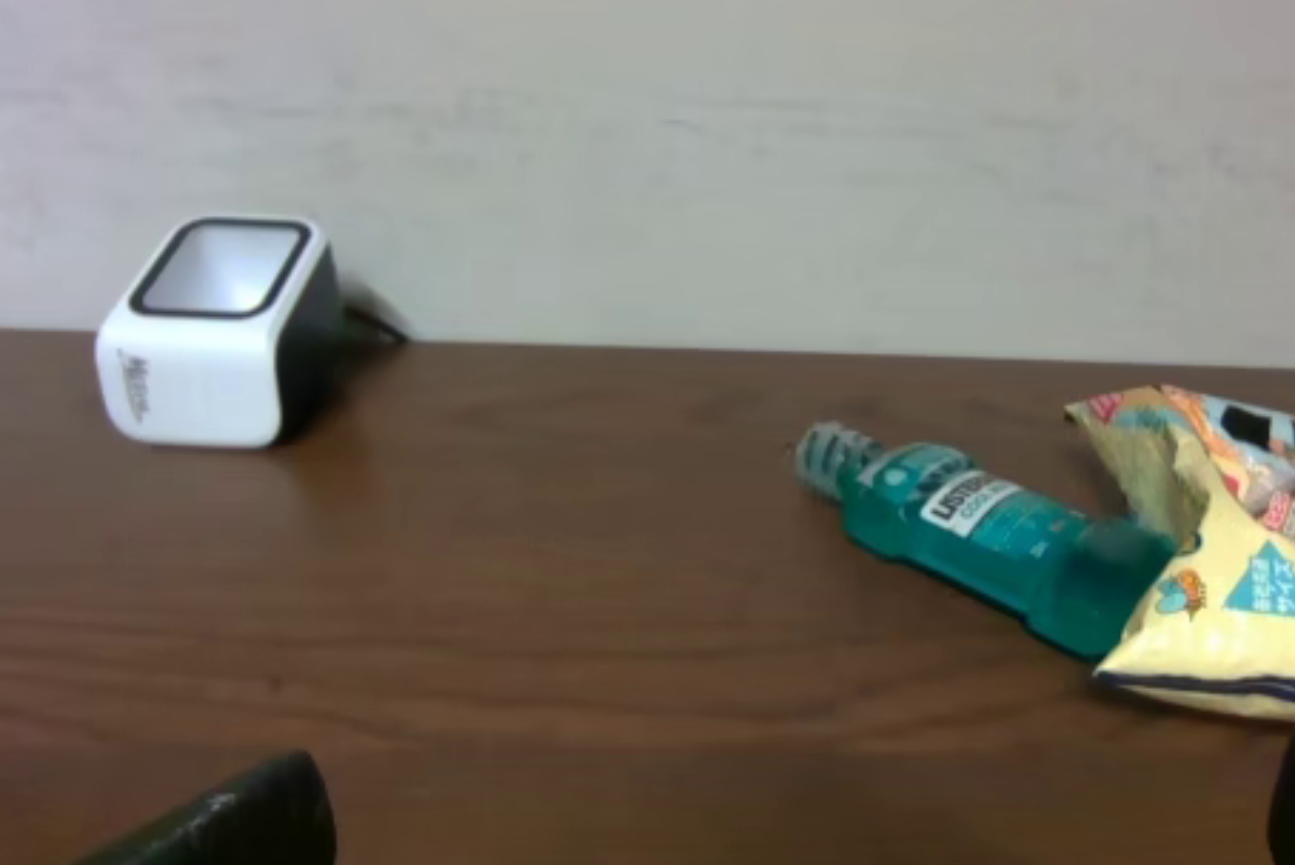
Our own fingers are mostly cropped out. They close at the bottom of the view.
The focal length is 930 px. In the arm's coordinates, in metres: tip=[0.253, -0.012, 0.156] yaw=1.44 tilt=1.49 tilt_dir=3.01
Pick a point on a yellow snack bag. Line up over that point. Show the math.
Yellow snack bag: pixel (1267, 638)
Spot straight below the gripper: below the image
Gap right in the image ~ 0.168 m
Gap up in the image ~ 0.183 m
Image right, in the arm's axes = (cos(yaw), sin(yaw)) = (cos(1.44), sin(1.44)) = (0.130, 0.991)
Image up, in the arm's axes = (-sin(yaw), cos(yaw)) = (-0.991, 0.130)
Move = gap right * image right + gap up * image up = 0.168 * (0.130, 0.991) + 0.183 * (-0.991, 0.130) = (-0.160, 0.190) m
Goal = tip + move = (0.253, -0.012) + (-0.160, 0.190) = (0.093, 0.178) m
Distance to move = sqrt((-0.160)**2 + 0.190**2) = 0.248 m
Lined up before moving (within 0.02 m)? 0.248 >= 0.02, so no
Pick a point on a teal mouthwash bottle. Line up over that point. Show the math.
Teal mouthwash bottle: pixel (1059, 566)
Spot straight below the gripper: below the image
Gap right in the image ~ 0.116 m
Gap up in the image ~ 0.248 m
Image right, in the arm's axes = (cos(yaw), sin(yaw)) = (cos(1.44), sin(1.44)) = (0.130, 0.991)
Image up, in the arm's axes = (-sin(yaw), cos(yaw)) = (-0.991, 0.130)
Move = gap right * image right + gap up * image up = 0.116 * (0.130, 0.991) + 0.248 * (-0.991, 0.130) = (-0.231, 0.147) m
Goal = tip + move = (0.253, -0.012) + (-0.231, 0.147) = (0.022, 0.135) m
Distance to move = sqrt((-0.231)**2 + 0.147**2) = 0.274 m
Lined up before moving (within 0.02 m)? 0.274 >= 0.02, so no
